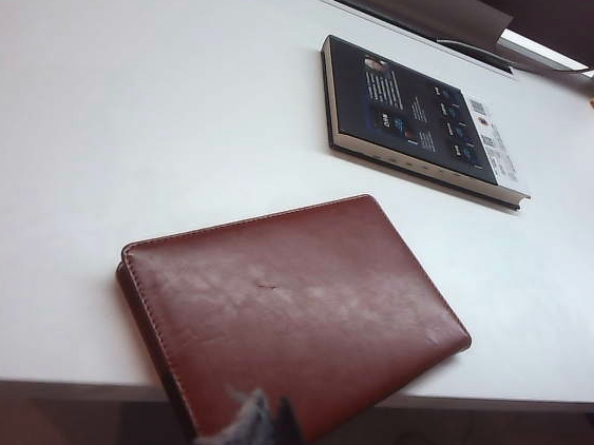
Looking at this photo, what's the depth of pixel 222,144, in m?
About 0.406 metres.
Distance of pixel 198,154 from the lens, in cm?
About 38.7 centimetres.
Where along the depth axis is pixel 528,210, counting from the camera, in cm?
About 55.7 centimetres.
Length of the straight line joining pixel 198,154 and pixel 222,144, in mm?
About 26 millimetres.
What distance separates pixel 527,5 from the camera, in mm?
About 832 millimetres.
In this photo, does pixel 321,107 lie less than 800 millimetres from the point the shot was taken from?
Yes.
